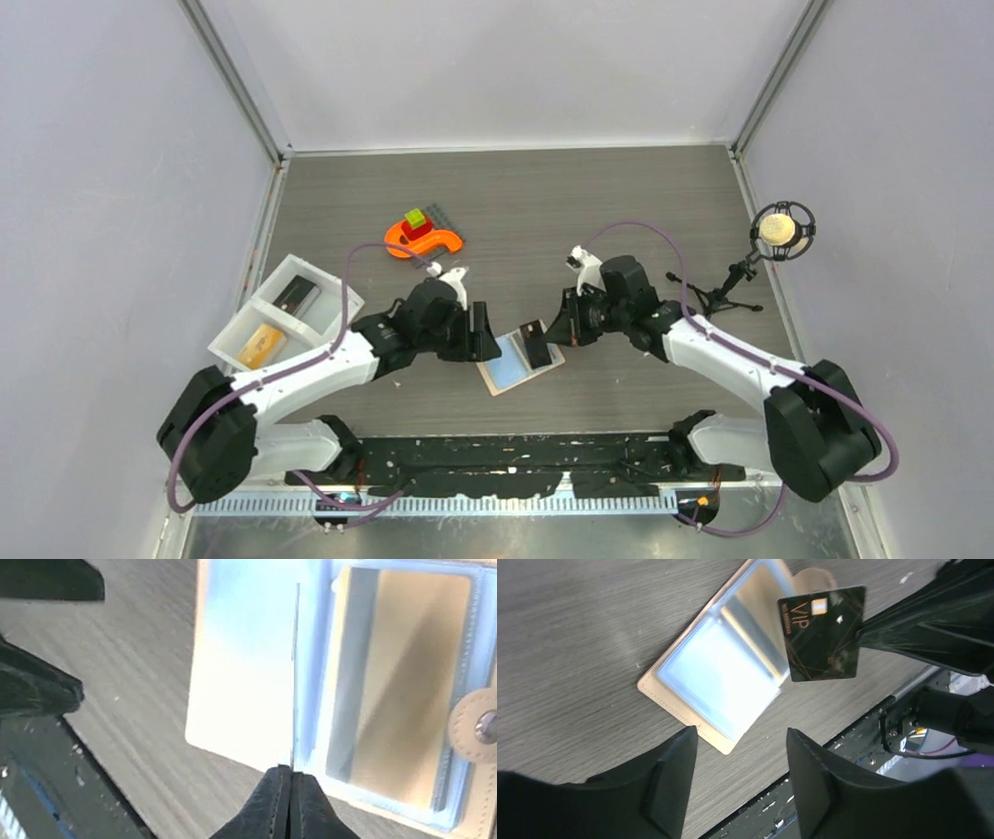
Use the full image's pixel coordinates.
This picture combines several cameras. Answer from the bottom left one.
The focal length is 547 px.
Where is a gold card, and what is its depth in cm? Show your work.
Location: (399, 679)
Opposite edges: (374, 792), (408, 571)
Size in pixels = sqrt((408 - 374)^2 + (792 - 571)^2) = 224 px
Physical size: about 8.6 cm
Distance = focal length * physical size / size in pixels = 547 * 8.6 / 224 = 21.0 cm
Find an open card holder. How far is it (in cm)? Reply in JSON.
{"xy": [247, 654], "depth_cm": 24.8}
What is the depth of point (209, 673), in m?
0.267
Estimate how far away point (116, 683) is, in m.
0.327
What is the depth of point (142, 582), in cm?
30.1
